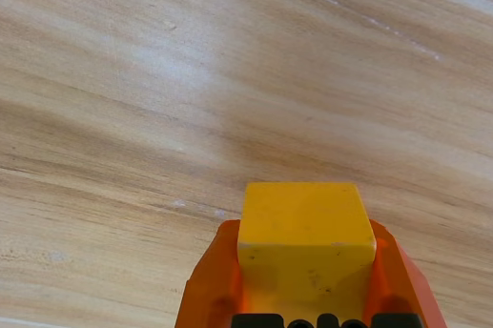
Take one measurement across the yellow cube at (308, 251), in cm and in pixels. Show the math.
Real size ≈ 4.1 cm
Edge pixels: (237, 254), (375, 249)
Size in pixels = √((375 − 237)² + (254 − 249)²) = 138 px
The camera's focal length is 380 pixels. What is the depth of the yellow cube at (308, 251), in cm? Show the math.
Distance = focal length × real size ÷ size in pixels = 380 × 4.1 ÷ 138 = 11.3 cm
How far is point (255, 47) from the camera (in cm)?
13.8
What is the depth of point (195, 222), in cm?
17.8
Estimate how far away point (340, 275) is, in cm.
11.6
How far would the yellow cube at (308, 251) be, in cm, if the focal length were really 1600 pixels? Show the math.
Distance = focal length × real size ÷ size in pixels = 1600 × 4.1 ÷ 138 = 47.5 cm
